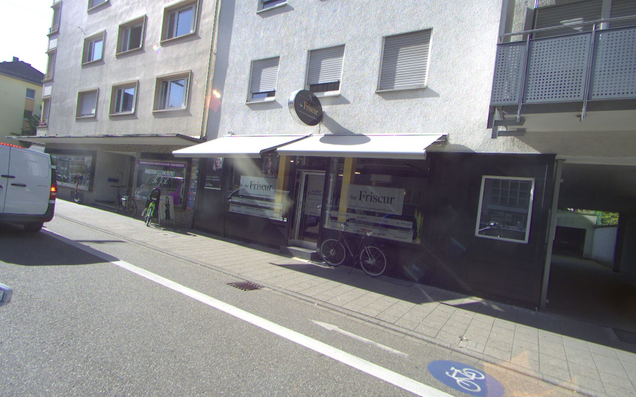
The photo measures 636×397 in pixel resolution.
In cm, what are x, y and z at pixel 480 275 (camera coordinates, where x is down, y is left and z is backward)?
(131, -321, -650)

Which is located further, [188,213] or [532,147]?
[188,213]

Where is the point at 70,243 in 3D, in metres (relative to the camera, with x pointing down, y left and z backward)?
(0.78, 5.52, -7.24)

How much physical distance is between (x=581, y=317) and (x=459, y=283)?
2.09m

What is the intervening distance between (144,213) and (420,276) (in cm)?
990

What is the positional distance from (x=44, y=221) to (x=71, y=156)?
40.3 feet

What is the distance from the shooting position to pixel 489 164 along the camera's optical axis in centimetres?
650

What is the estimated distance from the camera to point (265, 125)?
32.6ft

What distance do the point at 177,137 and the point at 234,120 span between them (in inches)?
73.7

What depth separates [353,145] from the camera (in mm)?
7081

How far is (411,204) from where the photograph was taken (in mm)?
11964

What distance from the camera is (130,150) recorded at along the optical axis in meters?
14.2

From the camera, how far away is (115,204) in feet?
45.5

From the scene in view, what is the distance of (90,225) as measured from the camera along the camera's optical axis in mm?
10228

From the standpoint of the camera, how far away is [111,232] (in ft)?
31.2

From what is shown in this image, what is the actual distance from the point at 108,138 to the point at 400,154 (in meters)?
12.5

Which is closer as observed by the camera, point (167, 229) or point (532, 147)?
point (532, 147)

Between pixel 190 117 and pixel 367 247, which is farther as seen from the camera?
pixel 190 117

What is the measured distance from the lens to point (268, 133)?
9871 millimetres

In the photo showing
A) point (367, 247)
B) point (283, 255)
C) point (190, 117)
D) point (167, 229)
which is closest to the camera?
point (367, 247)

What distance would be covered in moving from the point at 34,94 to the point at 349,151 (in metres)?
56.1

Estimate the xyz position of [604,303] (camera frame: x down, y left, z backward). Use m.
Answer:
(2.14, -6.58, -7.55)

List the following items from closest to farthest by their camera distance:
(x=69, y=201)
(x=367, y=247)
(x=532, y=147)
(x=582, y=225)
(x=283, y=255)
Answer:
(x=532, y=147), (x=367, y=247), (x=283, y=255), (x=69, y=201), (x=582, y=225)
